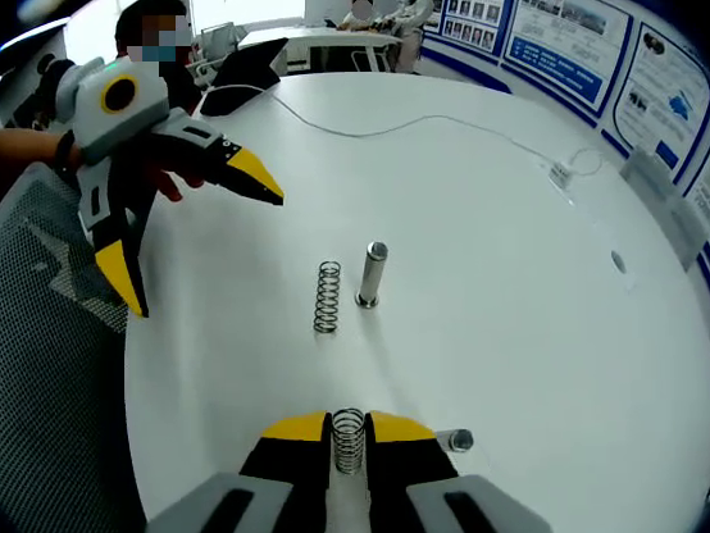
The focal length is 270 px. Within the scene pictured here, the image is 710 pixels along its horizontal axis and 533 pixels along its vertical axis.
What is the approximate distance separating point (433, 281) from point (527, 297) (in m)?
0.094

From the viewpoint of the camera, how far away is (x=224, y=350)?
0.542 feet

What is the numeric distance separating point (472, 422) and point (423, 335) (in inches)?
2.85

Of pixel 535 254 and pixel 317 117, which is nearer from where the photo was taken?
pixel 535 254

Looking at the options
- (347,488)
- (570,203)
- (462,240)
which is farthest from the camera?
(570,203)

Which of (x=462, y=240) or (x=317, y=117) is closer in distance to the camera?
(x=462, y=240)

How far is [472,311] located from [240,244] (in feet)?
0.658

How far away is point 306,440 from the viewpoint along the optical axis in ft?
0.244

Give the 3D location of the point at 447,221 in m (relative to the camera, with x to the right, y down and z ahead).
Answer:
(0.091, -0.046, 0.254)

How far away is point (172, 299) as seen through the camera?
183 mm

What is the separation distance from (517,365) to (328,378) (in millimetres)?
143

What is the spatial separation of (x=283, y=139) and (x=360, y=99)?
208 mm

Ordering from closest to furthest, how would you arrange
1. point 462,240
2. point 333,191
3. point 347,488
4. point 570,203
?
point 347,488 → point 462,240 → point 333,191 → point 570,203

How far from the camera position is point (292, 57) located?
10.469ft

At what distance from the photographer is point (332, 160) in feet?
0.984

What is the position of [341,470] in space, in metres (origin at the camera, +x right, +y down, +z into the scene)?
(-0.007, 0.120, 0.126)

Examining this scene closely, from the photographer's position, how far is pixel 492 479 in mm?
121

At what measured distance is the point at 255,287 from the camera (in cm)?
19.6

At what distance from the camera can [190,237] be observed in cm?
22.2

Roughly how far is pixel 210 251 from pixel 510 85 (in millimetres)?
2879

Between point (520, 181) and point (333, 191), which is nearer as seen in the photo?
point (333, 191)

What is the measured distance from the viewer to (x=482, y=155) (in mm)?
351

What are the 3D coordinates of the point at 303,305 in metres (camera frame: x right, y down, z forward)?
(-0.037, 0.028, 0.190)
